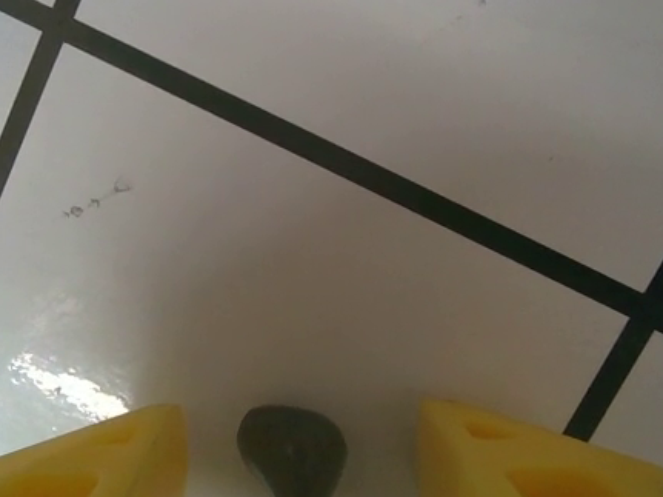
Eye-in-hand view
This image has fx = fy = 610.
For this image, determine the depth of the dark earbud located at <291, 454>. Reply in plain English.
Answer: 92 mm, roughly.
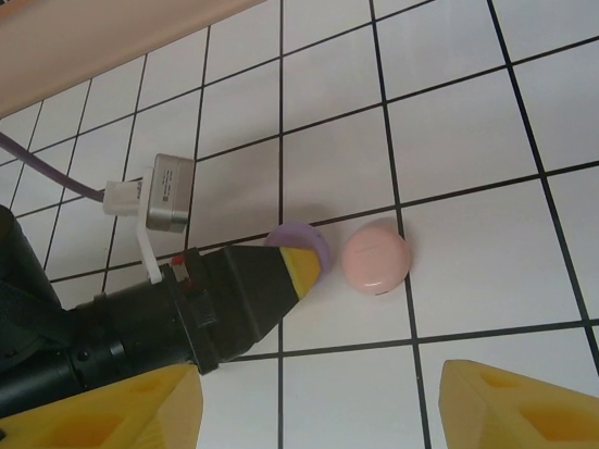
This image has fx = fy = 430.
For this image, determine the depth of the pale pink case located at <376, 257>. Reply in plain English.
Answer: 292 mm, roughly.
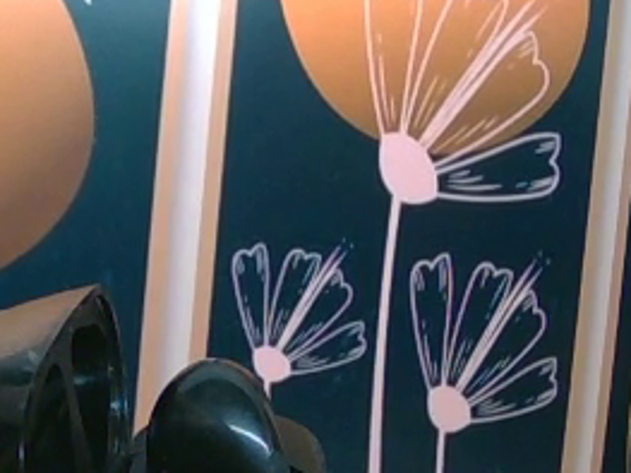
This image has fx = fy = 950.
For this image, determine the depth of the spot at pixel <377, 22>. Reply in plain English.
Answer: 629 mm, roughly.
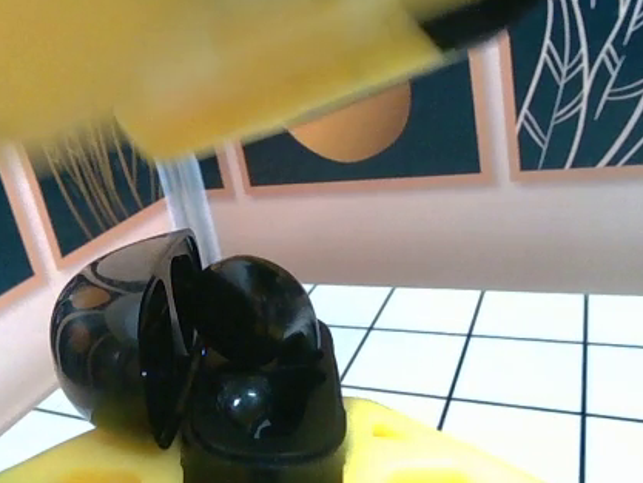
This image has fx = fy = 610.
For this image, determine the depth of the glossy black case located at <250, 371>. Reply in plain English.
Answer: 79 mm, roughly.
